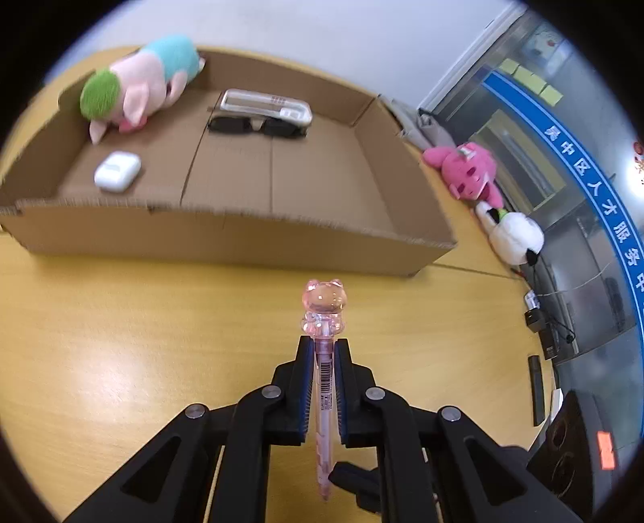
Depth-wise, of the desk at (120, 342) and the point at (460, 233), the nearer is the desk at (120, 342).
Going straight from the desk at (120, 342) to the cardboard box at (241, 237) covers 5 inches.
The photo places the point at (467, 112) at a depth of 28 inches.
